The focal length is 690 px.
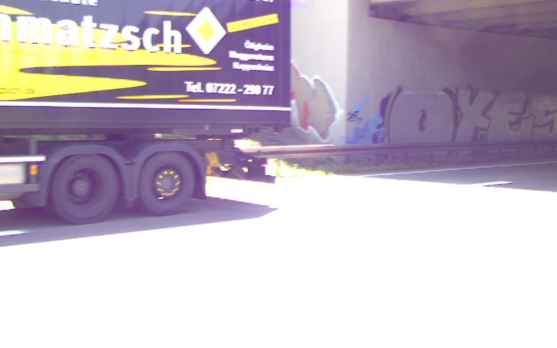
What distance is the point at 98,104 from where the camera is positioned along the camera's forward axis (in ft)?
31.8

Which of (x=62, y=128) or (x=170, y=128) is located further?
(x=170, y=128)

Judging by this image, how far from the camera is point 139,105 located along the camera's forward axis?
10104 millimetres

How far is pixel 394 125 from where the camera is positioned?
935 inches

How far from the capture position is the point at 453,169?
1992 centimetres

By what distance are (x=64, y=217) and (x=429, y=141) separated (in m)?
14.1

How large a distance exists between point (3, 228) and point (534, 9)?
825 inches

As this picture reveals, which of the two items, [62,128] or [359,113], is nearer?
[62,128]

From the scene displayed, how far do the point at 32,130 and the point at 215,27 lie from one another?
10.6ft

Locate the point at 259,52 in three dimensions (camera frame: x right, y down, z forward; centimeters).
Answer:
(-32, -196, 1132)

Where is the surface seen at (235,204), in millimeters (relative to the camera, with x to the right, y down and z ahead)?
(-737, 489, 11874)

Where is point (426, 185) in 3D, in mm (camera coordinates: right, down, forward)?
(3246, 222, 15145)

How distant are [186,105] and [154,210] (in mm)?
1782

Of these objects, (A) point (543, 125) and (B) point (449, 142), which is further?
(A) point (543, 125)

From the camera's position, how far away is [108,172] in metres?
10.3

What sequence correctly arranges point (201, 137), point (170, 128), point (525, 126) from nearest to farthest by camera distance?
point (170, 128)
point (201, 137)
point (525, 126)

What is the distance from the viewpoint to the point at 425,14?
2644cm

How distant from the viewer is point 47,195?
9.77 meters

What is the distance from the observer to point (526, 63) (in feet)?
95.0

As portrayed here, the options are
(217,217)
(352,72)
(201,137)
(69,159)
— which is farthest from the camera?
(352,72)

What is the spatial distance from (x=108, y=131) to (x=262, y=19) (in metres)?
3.19

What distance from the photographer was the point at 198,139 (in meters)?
11.7

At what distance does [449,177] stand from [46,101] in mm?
10829
